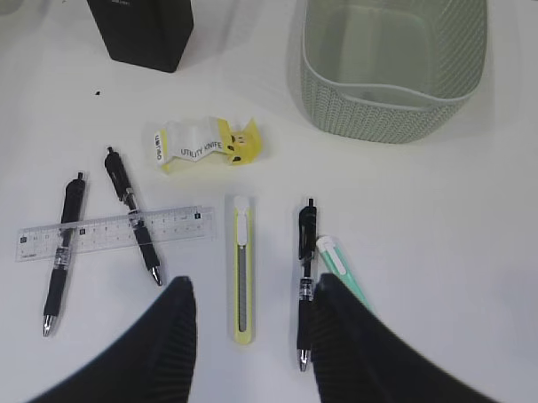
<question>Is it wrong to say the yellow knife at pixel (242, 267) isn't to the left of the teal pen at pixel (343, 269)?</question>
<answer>yes</answer>
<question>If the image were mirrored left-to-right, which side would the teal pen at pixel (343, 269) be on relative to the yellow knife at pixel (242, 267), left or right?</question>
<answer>left</answer>
